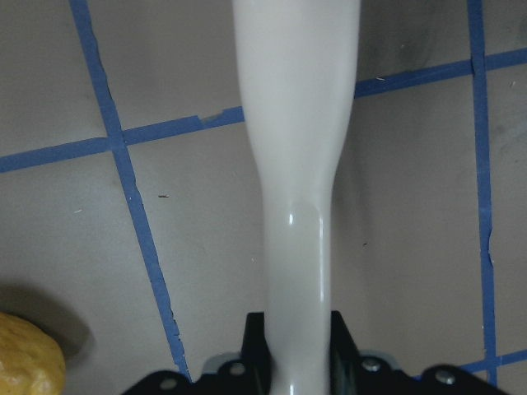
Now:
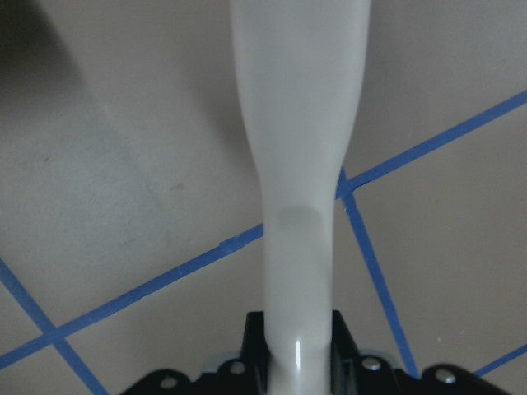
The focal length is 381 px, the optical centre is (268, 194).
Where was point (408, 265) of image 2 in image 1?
out of view
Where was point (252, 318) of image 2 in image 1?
on the gripper
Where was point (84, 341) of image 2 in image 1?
out of view
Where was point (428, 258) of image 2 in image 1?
out of view
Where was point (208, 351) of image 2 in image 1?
out of view
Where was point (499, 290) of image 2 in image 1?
out of view
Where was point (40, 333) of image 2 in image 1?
out of view
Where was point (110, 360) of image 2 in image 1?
out of view
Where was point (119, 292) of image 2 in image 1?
out of view
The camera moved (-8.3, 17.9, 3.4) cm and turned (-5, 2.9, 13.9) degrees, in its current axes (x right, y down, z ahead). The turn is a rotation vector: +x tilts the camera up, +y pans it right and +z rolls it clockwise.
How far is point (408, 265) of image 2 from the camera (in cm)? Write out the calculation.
Match in image 1: out of view, so can't triangulate
Depth ≈ 31.9 cm
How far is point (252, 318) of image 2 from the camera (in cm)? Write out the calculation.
Match in image 1: it moves with the camera, so can't triangulate
Depth ≈ 14.9 cm
